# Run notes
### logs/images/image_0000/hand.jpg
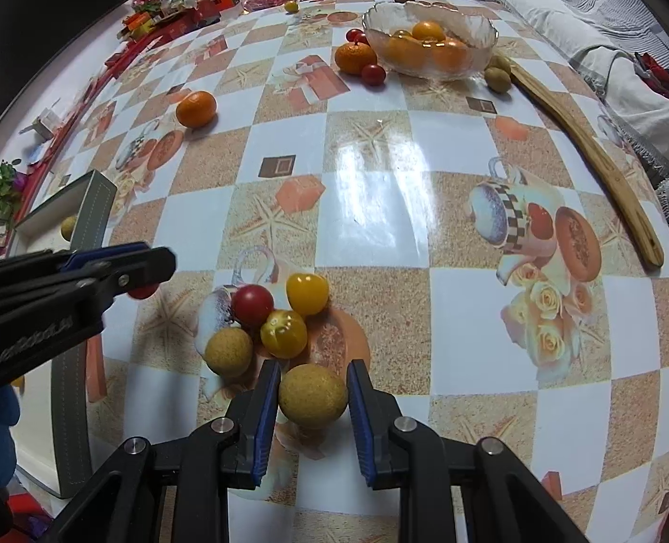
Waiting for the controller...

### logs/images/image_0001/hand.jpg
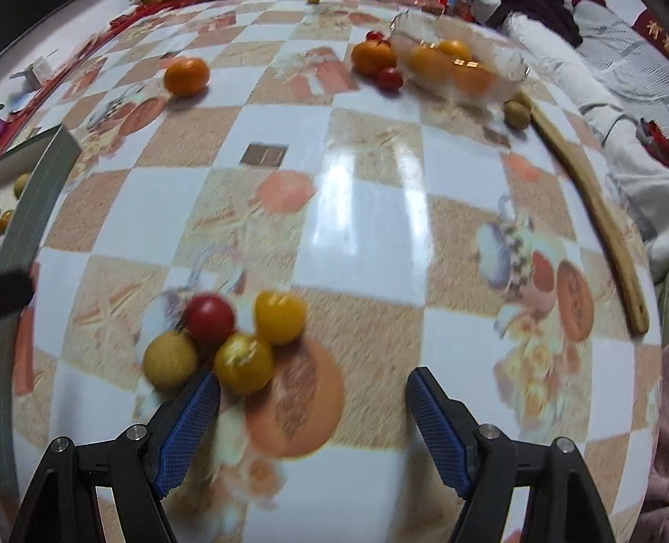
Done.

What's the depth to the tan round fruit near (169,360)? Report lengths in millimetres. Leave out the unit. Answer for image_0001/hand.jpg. 97
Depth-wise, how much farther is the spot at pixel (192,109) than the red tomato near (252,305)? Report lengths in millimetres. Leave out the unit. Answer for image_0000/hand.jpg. 71
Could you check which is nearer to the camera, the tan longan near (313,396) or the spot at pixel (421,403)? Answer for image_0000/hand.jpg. tan longan near (313,396)
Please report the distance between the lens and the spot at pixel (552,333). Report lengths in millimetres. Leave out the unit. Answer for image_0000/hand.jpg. 129
